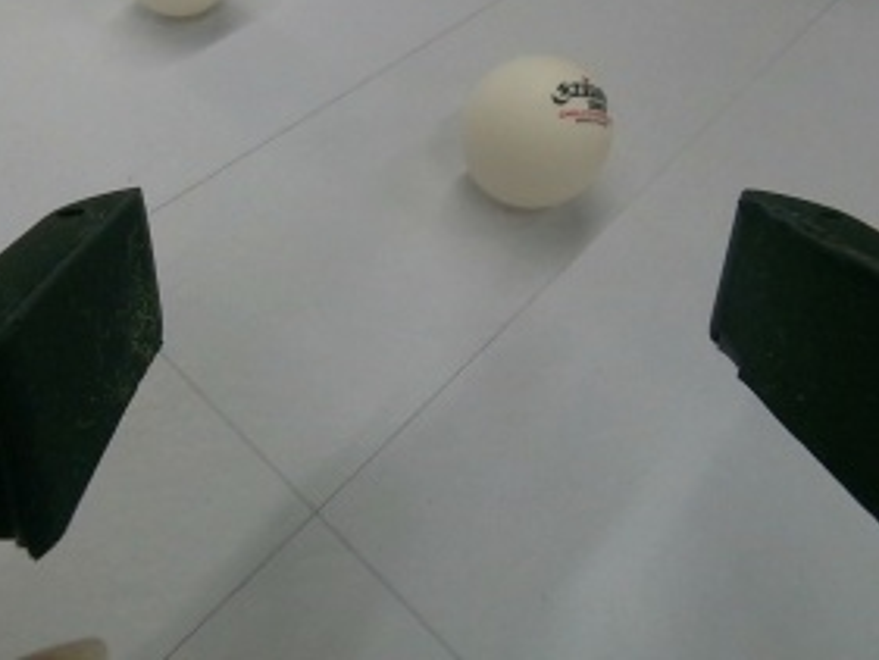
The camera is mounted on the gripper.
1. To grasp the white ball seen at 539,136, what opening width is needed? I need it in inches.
around 1.4 inches
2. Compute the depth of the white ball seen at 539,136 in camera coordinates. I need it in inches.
around 6.4 inches
